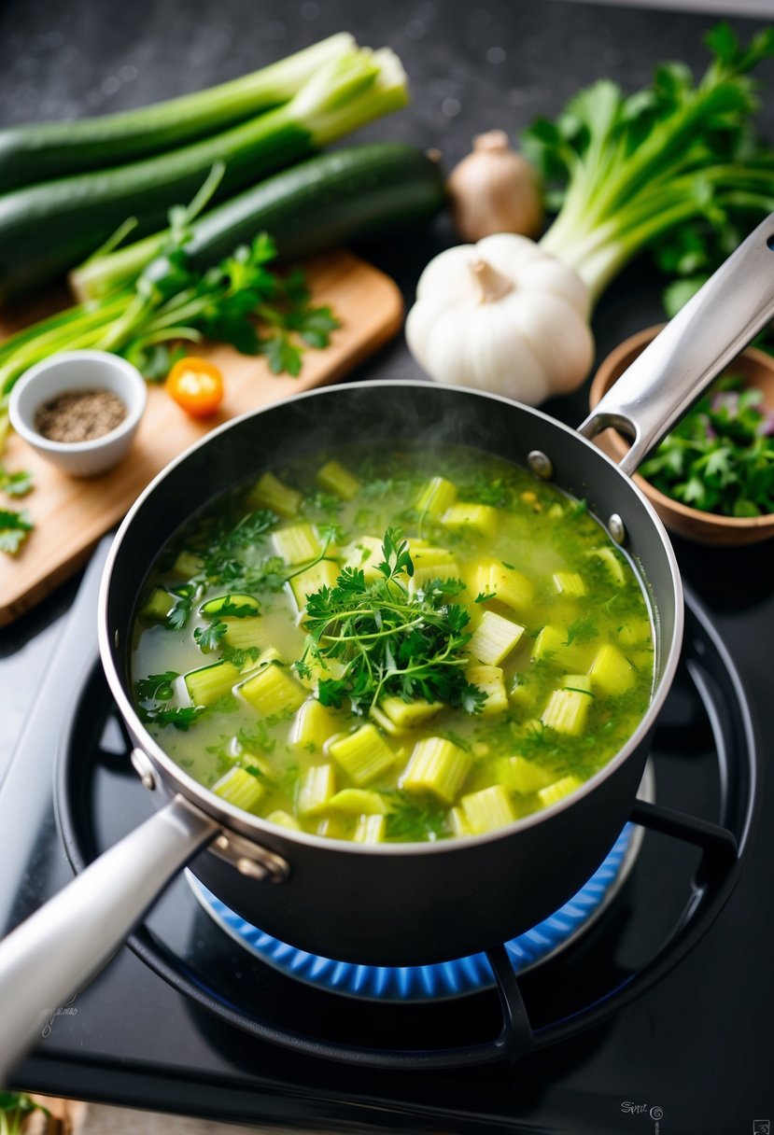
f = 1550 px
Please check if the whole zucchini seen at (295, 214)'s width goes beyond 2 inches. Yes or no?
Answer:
No.
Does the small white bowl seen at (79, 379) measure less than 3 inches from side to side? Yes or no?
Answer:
Yes.
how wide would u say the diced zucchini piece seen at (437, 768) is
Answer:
The diced zucchini piece seen at (437, 768): about 0.9 inches.
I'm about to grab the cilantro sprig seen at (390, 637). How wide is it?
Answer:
About 2.3 inches across.
